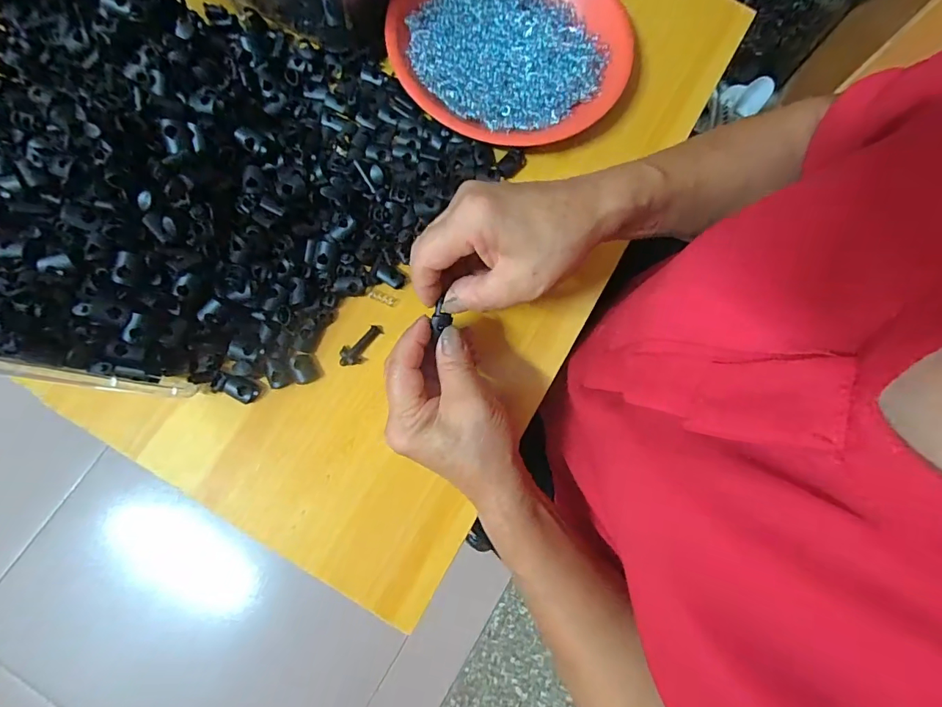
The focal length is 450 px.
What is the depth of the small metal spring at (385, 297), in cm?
33.4
